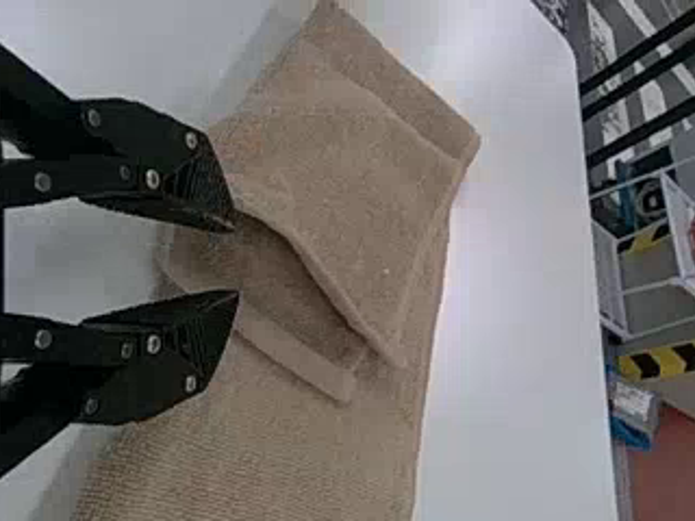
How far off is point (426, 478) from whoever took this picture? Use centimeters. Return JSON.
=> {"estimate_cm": 29.1}
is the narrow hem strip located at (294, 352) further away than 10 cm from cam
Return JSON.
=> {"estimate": true}
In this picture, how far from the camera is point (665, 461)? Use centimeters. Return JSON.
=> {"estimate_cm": 200.7}
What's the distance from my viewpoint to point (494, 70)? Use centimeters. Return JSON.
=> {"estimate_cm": 54.2}
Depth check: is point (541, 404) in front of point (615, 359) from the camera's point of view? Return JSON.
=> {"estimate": true}
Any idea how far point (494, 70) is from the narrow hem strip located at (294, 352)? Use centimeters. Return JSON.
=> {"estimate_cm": 44.4}
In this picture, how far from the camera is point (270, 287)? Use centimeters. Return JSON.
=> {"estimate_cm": 26.1}
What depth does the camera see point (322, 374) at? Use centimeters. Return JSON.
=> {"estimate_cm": 26.2}
